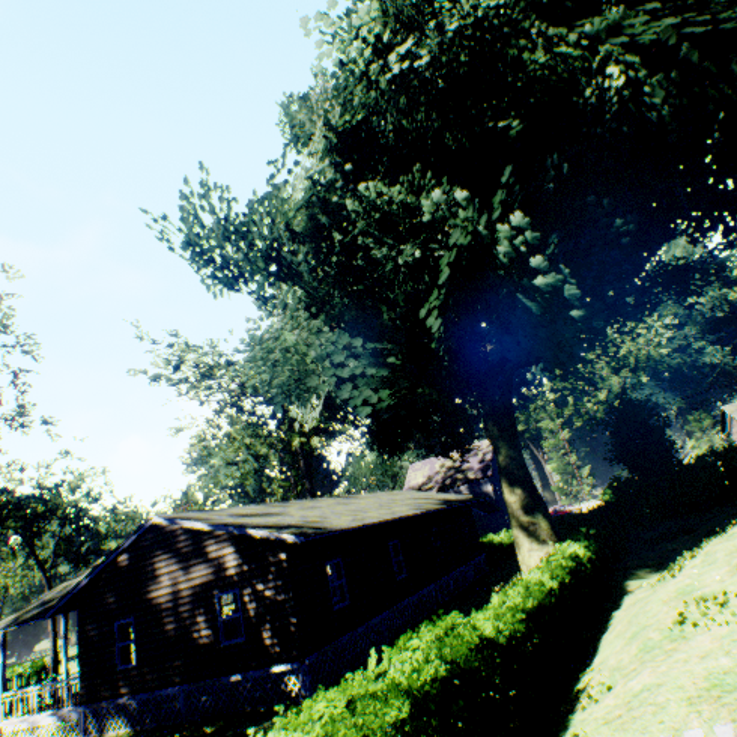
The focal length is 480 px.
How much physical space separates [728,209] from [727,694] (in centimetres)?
2144

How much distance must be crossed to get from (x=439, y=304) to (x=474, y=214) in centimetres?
328

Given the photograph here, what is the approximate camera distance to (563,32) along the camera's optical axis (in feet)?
48.8

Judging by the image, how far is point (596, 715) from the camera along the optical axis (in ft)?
23.5

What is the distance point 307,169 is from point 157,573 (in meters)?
15.4

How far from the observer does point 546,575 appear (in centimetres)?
1308

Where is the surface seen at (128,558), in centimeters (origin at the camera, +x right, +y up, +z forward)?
(-902, -719, 1960)

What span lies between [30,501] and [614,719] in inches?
2248

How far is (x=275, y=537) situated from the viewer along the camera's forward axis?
52.0 ft

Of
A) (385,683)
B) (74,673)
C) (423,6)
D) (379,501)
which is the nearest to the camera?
(385,683)

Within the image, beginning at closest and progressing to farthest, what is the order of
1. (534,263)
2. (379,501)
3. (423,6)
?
(534,263) → (423,6) → (379,501)

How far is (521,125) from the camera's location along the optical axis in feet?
52.9

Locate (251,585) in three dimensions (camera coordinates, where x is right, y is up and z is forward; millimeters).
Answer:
(-3746, -7117, 16609)

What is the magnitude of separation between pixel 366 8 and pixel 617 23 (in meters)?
7.42

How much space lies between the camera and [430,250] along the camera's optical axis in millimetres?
14748

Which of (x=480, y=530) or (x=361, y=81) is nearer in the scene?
(x=361, y=81)

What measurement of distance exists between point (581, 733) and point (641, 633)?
101 inches

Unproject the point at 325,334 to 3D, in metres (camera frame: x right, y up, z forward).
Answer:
(-1.89, 1.64, 22.62)

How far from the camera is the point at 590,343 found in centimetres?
1726

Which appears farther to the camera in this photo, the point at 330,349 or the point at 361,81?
the point at 330,349

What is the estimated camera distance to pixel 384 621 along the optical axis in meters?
19.8

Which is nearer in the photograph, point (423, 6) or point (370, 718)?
point (370, 718)

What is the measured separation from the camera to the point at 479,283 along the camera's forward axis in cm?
1397
